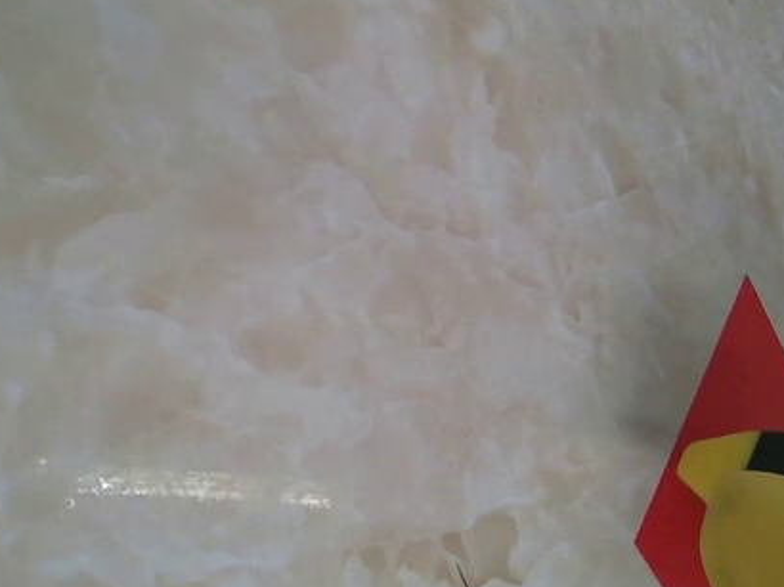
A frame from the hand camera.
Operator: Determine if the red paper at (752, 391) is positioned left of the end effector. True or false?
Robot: False
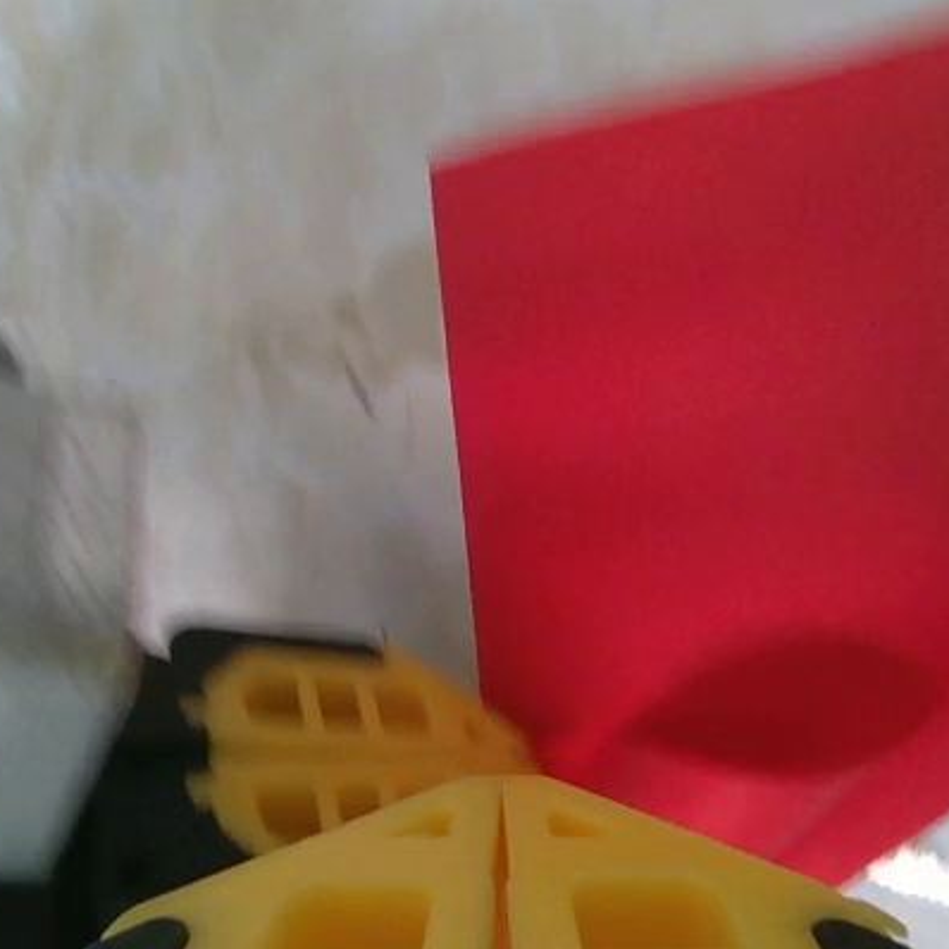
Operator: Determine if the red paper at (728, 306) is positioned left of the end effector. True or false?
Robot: False
